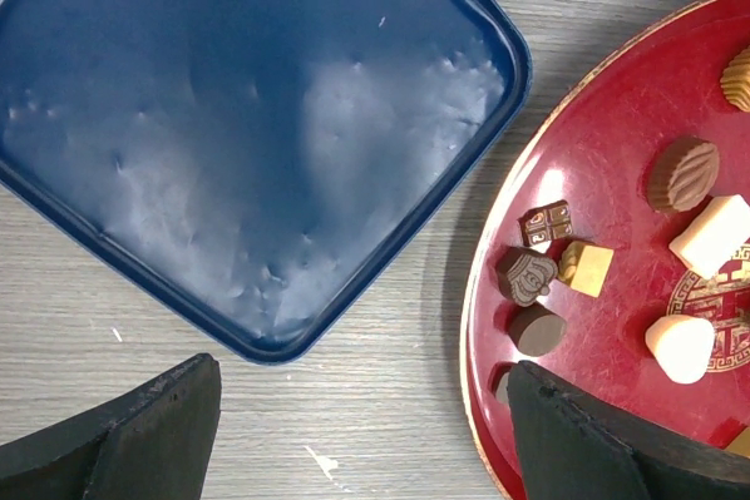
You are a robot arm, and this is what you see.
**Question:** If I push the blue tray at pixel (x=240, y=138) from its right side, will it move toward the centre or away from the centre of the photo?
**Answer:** away from the centre

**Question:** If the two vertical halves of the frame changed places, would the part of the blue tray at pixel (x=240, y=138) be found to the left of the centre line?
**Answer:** no

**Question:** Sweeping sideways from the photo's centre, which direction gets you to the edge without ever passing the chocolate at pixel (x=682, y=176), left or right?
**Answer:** left

